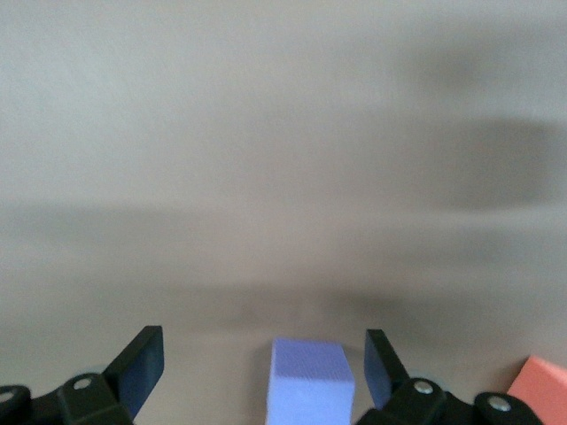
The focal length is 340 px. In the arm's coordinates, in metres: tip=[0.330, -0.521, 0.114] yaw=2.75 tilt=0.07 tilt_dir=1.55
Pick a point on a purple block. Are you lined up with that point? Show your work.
Purple block: at (310, 383)
Spot straight below the gripper: (269, 268)
Error right in the picture: about 0.028 m
Error up in the picture: about -0.065 m
Picture right, in the arm's axes = (cos(yaw), sin(yaw)) = (cos(2.75), sin(2.75)) = (-0.924, 0.382)
Picture up, in the arm's axes = (-sin(yaw), cos(yaw)) = (-0.382, -0.924)
Move = error right * picture right + error up * picture up = 0.028 * (-0.924, 0.382) + (-0.065) * (-0.382, -0.924) = (-0.001, 0.071) m
Goal = tip + move = (0.330, -0.521) + (-0.001, 0.071) = (0.329, -0.450) m
Length of the move = sqrt((-0.001)^2 + 0.071^2) = 0.071 m
Lined up (within 0.02 m)? 0.071 >= 0.02, so no
